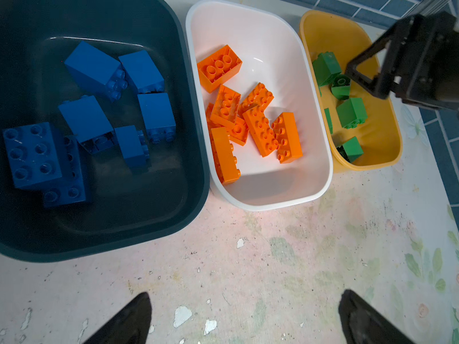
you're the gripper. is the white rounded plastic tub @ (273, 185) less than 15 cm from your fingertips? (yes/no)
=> no
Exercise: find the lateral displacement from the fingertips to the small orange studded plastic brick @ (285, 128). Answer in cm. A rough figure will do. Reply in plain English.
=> From here, 6 cm right.
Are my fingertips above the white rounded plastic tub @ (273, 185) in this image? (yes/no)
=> No.
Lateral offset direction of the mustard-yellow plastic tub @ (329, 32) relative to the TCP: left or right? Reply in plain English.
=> From what I can see, right.
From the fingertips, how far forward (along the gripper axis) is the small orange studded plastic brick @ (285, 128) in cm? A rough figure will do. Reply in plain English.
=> 22 cm from the fingertips.
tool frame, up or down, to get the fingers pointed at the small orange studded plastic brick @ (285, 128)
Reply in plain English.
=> Move the gripper up.
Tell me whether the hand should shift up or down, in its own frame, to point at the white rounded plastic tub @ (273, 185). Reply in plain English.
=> It's down in the gripper's frame.
